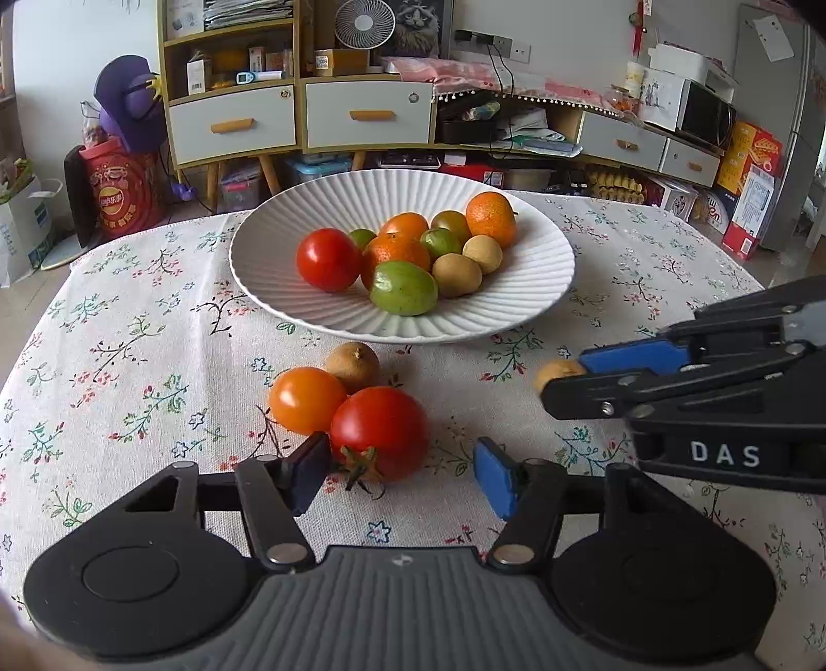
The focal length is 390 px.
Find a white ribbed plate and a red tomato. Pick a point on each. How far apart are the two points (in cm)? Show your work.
White ribbed plate: pixel (517, 310), depth ≈ 17.6 cm
Red tomato: pixel (380, 431), depth ≈ 13.5 cm
Difference across the image ≈ 7.9 cm
Depth difference = 17.6 - 13.5 = 4.1 cm
Total distance = √(difference across the image² + depth difference²) = √(7.9² + 4.1²) = 8.9 cm
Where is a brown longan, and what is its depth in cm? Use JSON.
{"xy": [354, 364], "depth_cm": 17.0}
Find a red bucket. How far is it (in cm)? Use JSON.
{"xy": [122, 194], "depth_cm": 87.9}
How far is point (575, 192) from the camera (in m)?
1.17
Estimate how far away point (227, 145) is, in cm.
87.2
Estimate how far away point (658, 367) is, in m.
0.14
